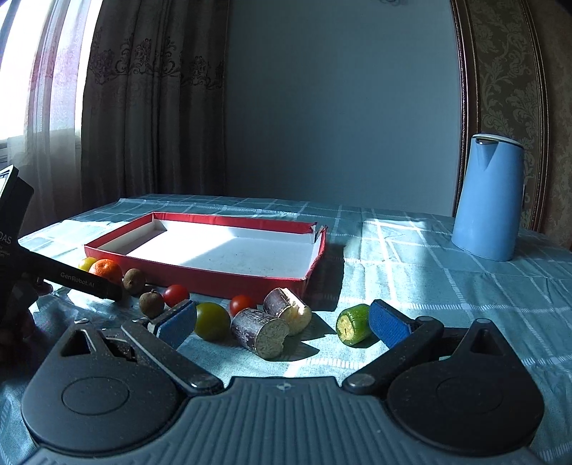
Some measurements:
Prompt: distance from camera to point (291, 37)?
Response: It's 1116 millimetres away.

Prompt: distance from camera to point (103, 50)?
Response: It's 732 millimetres away.

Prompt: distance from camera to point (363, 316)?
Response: It's 211 millimetres away.

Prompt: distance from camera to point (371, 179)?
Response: It's 1140 millimetres away.

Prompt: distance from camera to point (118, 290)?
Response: It's 257 millimetres away.

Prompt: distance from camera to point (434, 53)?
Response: It's 813 millimetres away.

